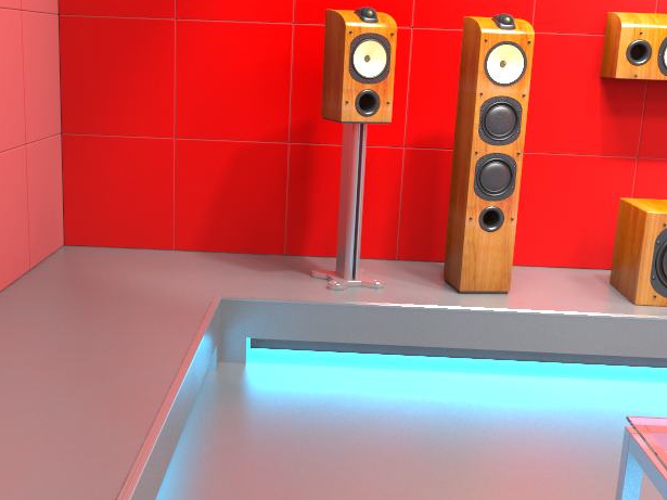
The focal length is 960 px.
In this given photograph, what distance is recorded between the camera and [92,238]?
4287 millimetres

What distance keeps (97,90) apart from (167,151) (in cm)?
40

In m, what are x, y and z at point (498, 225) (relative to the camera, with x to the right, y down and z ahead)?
(0.63, -0.09, 3.72)

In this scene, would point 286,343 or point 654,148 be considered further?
point 654,148

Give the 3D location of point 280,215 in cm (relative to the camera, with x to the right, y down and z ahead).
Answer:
(-24, -15, 427)

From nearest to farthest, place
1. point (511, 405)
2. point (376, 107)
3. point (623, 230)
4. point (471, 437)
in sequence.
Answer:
point (471, 437)
point (511, 405)
point (376, 107)
point (623, 230)

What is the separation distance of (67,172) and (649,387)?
2.57 m

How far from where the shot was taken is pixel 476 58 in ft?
11.8

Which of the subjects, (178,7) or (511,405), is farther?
(178,7)

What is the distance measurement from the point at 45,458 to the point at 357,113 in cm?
195

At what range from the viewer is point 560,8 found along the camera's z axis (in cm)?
409

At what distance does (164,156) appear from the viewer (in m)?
4.22

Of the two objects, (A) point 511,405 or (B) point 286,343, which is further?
(B) point 286,343

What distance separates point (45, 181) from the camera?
3.97 meters

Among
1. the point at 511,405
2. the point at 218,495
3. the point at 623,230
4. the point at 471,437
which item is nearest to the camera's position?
the point at 218,495

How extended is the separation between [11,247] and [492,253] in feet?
6.01

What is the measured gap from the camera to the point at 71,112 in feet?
13.7

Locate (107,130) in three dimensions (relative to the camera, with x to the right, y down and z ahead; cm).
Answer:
(-99, -52, 419)

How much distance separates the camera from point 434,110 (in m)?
4.17

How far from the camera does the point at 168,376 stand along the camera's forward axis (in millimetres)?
2664

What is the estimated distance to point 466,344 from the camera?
3.56 meters

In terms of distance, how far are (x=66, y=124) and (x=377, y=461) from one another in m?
2.24

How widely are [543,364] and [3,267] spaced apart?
2.08 m
